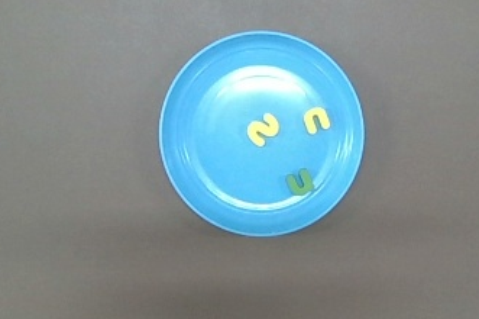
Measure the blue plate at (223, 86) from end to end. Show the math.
Actual span ≈ 19.9 cm
Opposite edges: (189, 206), (334, 61)
Span in pixels = sqrt((334 - 189)^2 + (206 - 61)^2) = 205 px
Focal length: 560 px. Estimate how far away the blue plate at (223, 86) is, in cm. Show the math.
Depth = focal length * actual span / span in pixels = 560 * 19.9 / 205 = 54.4 cm
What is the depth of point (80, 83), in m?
0.55
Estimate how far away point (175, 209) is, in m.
0.57
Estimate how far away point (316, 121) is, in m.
0.56
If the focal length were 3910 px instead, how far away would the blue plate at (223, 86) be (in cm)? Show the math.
Depth = focal length * actual span / span in pixels = 3910 * 19.9 / 205 = 379.6 cm
